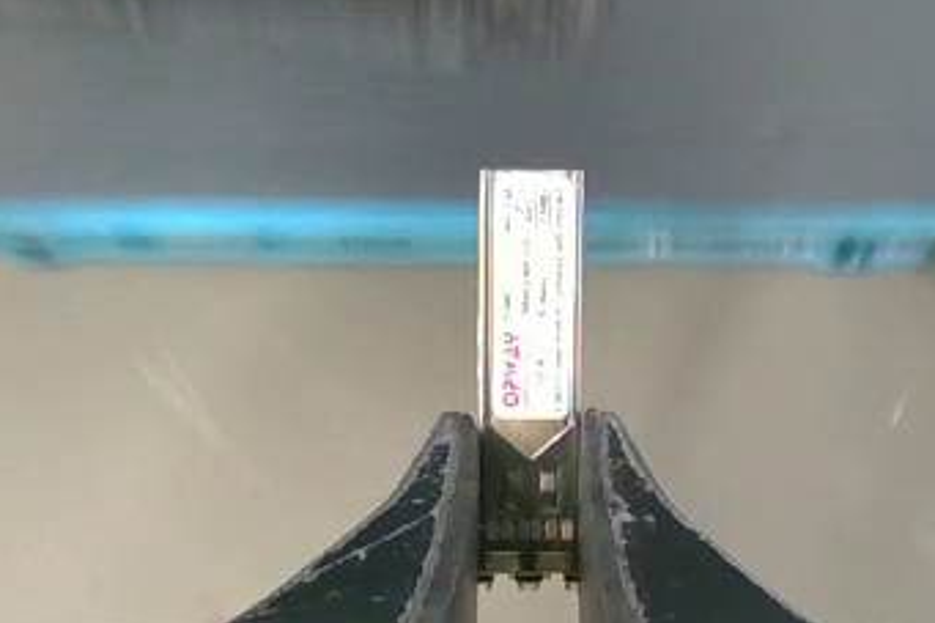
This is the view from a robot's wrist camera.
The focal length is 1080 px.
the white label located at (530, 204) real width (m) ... 0.012
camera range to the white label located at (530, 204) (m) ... 0.142
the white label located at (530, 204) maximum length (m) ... 0.032
